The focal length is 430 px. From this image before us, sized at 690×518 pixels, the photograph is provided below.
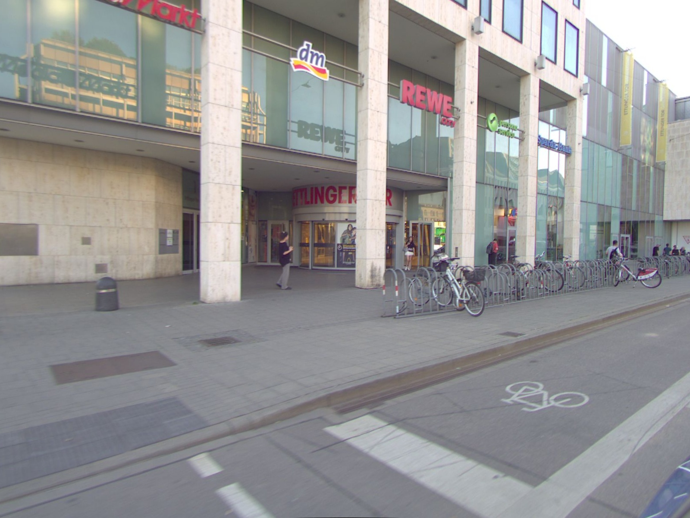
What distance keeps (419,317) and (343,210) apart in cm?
1285

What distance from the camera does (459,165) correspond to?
16786 millimetres

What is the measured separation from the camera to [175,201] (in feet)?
54.4

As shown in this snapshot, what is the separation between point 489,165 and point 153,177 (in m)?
17.0

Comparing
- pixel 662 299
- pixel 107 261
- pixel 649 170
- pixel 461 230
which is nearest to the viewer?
pixel 662 299

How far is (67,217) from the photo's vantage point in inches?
533

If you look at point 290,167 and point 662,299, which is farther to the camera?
point 290,167

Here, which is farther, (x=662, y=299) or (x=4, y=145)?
(x=4, y=145)

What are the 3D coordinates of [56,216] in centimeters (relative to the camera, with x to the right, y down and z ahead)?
(-891, -125, 1331)

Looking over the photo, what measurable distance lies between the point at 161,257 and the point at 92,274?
7.51ft

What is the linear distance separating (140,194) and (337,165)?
24.1 ft

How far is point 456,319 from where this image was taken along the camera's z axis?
325 inches

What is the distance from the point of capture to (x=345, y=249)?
2125 centimetres

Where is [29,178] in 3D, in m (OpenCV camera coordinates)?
(-9.38, -2.32, 12.81)

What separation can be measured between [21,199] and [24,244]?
4.18 feet

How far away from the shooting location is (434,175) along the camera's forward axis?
2090cm

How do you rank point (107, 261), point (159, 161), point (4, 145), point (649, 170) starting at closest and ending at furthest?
point (4, 145), point (107, 261), point (159, 161), point (649, 170)

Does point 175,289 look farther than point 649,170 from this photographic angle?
No

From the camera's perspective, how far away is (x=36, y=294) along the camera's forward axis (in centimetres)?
1097

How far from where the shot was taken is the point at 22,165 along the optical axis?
12672mm

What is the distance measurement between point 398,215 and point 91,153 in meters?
14.1

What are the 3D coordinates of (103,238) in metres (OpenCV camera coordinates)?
(-7.99, -0.66, 14.24)

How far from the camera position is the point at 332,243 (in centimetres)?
2137
